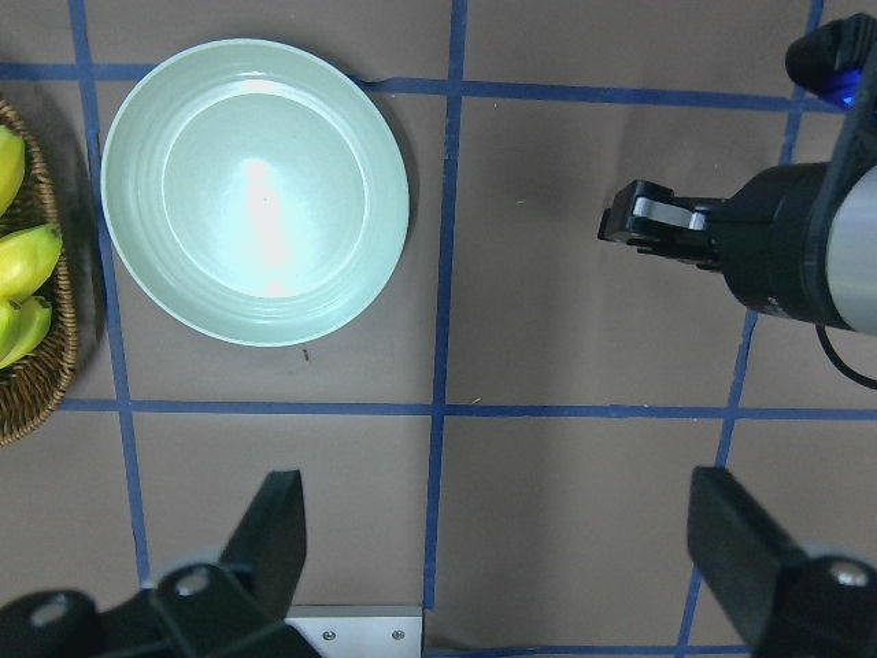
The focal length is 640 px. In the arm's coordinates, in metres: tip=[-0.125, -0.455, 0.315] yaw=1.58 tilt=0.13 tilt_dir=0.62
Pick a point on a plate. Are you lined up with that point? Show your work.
Plate: at (254, 184)
Going straight down, the gripper lands at: (442, 247)
Offset right in the image ≈ -0.126 m
Offset up in the image ≈ 0.048 m
Image right, in the arm's axes = (cos(yaw), sin(yaw)) = (cos(1.58), sin(1.58)) = (-0.009, 1.000)
Image up, in the arm's axes = (-sin(yaw), cos(yaw)) = (-1.000, -0.009)
Move = offset right × image right + offset up × image up = -0.126 × (-0.009, 1.000) + 0.048 × (-1.000, -0.009) = (-0.047, -0.126) m
Goal = tip + move = (-0.125, -0.455) + (-0.047, -0.126) = (-0.172, -0.581) m
Length of the move = √((-0.047)² + (-0.126)²) = 0.134 m
Lined up (within 0.02 m)? 0.134 ≥ 0.02, so no
